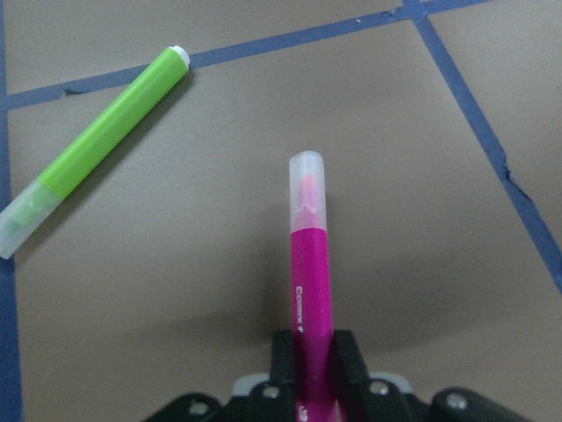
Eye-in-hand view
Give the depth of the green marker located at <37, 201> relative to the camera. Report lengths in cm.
about 18.3 centimeters
